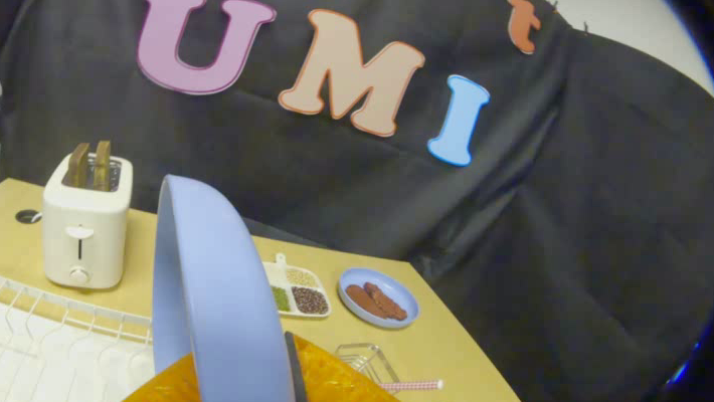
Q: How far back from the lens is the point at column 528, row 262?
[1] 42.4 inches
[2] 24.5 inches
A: 1
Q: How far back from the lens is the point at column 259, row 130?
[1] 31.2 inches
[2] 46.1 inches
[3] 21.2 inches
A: 1
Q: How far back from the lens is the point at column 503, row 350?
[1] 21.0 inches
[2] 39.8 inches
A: 2
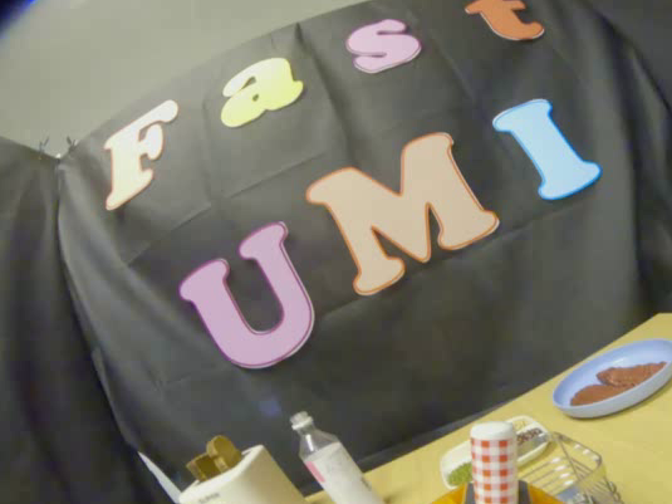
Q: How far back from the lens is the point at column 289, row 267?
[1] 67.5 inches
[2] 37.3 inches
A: 2
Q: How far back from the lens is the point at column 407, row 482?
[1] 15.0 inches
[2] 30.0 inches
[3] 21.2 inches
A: 3
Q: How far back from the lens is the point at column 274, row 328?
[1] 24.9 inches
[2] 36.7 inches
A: 2
